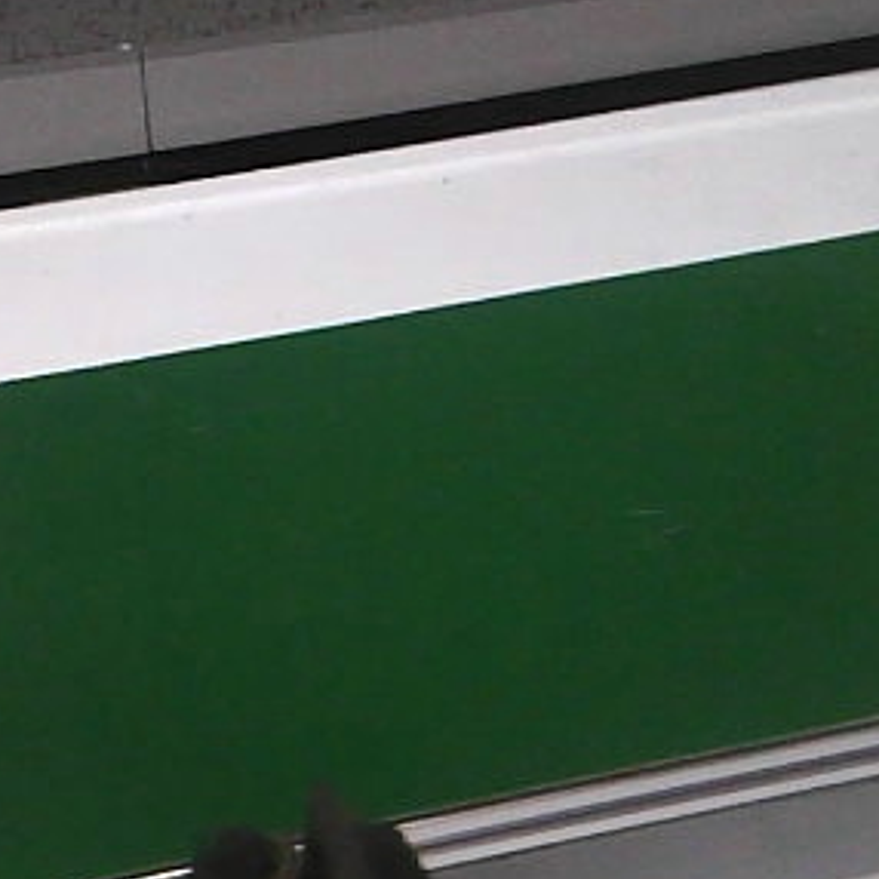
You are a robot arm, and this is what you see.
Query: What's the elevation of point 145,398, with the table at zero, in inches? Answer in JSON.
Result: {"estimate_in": 2.6}
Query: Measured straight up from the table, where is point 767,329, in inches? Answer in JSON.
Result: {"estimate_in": 2.6}
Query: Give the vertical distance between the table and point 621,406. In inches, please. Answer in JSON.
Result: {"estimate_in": 2.6}
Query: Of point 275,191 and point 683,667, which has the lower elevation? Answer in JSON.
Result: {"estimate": "point 275,191"}
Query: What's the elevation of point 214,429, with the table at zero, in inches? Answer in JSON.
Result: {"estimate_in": 2.6}
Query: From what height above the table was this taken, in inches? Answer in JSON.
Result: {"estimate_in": 13.1}
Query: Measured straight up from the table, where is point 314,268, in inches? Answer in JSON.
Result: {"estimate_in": 0.0}
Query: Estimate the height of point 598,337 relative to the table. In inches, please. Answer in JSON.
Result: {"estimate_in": 2.6}
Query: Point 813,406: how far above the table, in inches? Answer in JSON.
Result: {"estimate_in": 2.6}
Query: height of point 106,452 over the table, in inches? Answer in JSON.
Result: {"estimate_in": 2.6}
